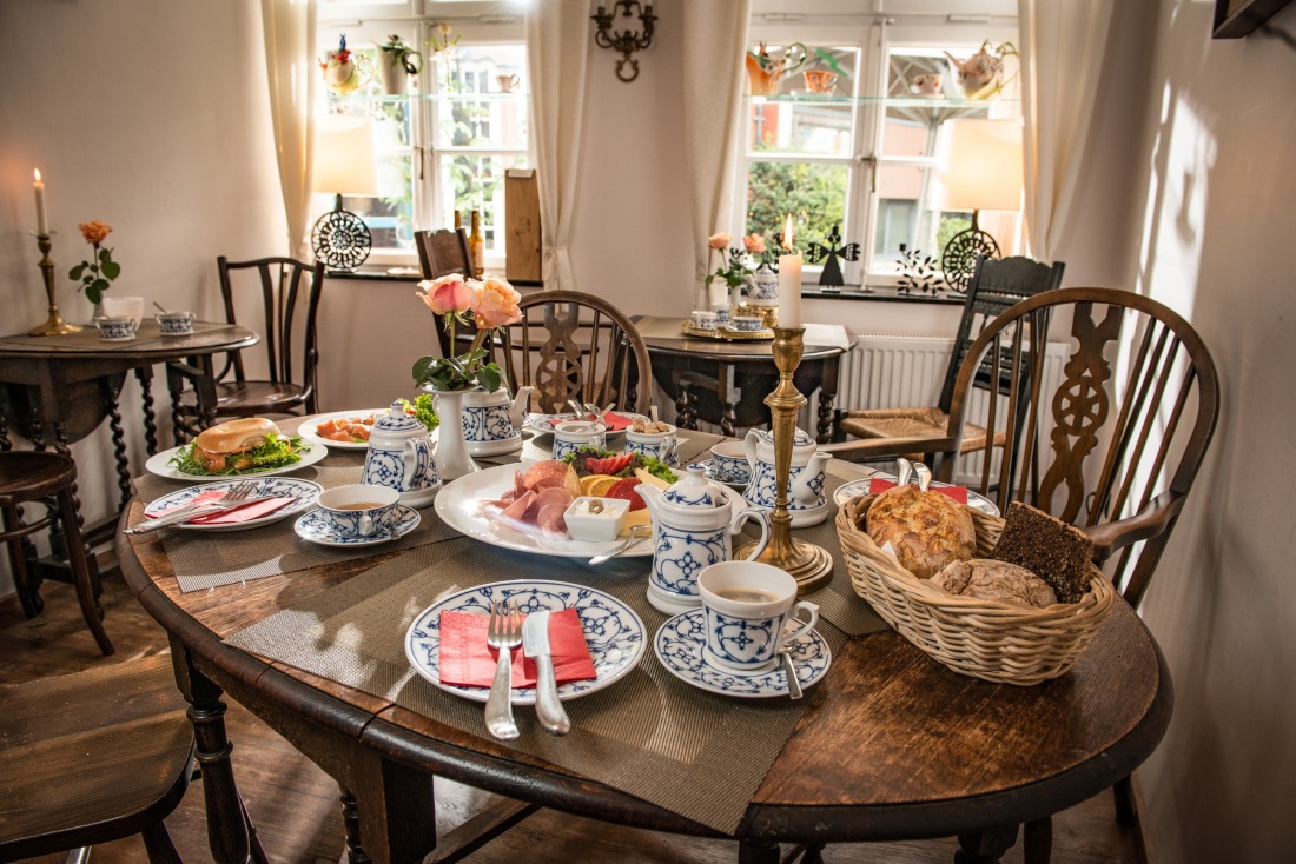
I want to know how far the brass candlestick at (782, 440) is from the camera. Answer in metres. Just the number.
0.982
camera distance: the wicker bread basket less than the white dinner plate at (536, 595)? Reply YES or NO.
YES
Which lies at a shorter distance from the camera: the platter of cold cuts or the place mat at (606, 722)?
place mat
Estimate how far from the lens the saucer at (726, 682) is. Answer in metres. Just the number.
0.820
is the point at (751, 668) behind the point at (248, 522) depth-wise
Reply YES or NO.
NO
